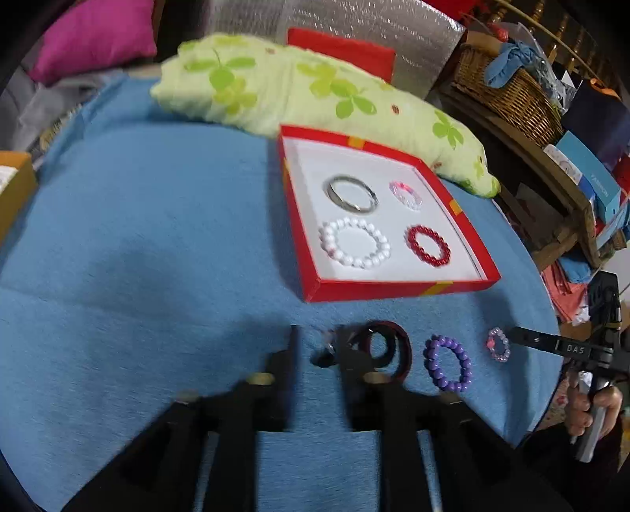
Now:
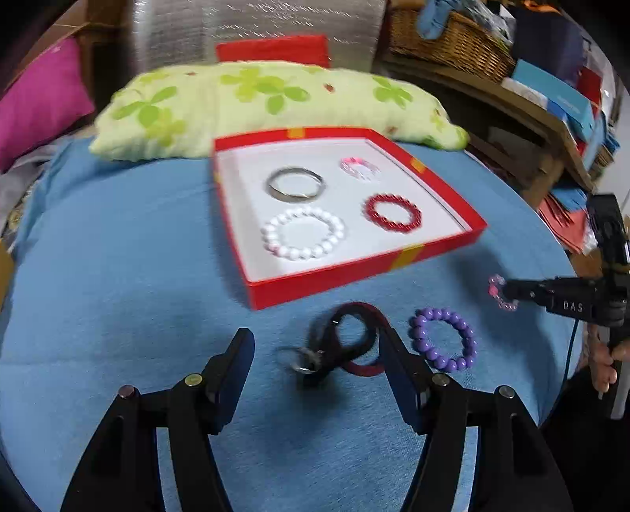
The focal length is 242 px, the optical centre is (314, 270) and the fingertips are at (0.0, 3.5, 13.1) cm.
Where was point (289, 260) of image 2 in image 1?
[341, 265]
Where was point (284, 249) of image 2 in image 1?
[340, 253]
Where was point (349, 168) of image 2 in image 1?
[397, 192]
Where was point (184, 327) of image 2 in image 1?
[234, 303]
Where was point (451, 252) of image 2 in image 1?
[467, 294]
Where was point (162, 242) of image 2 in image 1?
[217, 210]
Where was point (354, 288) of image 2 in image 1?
[390, 304]
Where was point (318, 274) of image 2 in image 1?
[369, 286]
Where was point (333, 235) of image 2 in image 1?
[380, 253]
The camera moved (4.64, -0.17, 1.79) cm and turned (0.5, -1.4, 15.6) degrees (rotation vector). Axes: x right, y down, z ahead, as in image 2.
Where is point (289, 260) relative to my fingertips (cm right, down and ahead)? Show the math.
In image 1: (341, 265)
Lens distortion: small
With the camera's turn undone = (341, 265) rotated by (-0.5, 1.4, -15.6) degrees = (345, 259)
Shift in x = 345 − 289 = 56 px
Pixels from centre = 345 − 314 = 31 px
Depth = (focal length × move right − pixels from centre × move ahead) / shift = (242 × 4.64 − 31 × 1.79) / 56 = (1122.88 − 55.49) / 56 = 1067.39 / 56 = 19.1 cm
Right of the camera = (x − centre x) × depth / focal length = (289 − 314) × 19.1 / 242 = -2.0 cm
Down from the camera = (y − centre y) × depth / focal length = (260 − 270) × 19.1 / 242 = -0.8 cm
From the fingertips = (right, down, depth) − fingertips = (-2.0, -0.8, 19.1) − (0.0, 3.5, 13.1) = (-2.0, -4.3, 6.0) cm
Would closing now pinch that exact spot? no
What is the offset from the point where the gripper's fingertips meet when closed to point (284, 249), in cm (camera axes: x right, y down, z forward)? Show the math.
In image 1: (340, 253)
Lens distortion: small
With the camera's turn undone = (340, 253) rotated by (-0.5, 1.4, -15.6) degrees = (341, 248)
Shift in x = 341 − 284 = 57 px
Pixels from centre = 341 − 314 = 27 px
Depth = (focal length × move right − pixels from centre × move ahead) / shift = (242 × 4.64 − 27 × 1.79) / 57 = (1122.88 − 48.33) / 57 = 1074.55 / 57 = 18.9 cm
Right of the camera = (x − centre x) × depth / focal length = (284 − 314) × 18.9 / 242 = -2.3 cm
Down from the camera = (y − centre y) × depth / focal length = (249 − 270) × 18.9 / 242 = -1.6 cm
From the fingertips = (right, down, depth) − fingertips = (-2.3, -1.6, 18.9) − (0.0, 3.5, 13.1) = (-2.3, -5.1, 5.8) cm
Would closing now pinch that exact spot? no
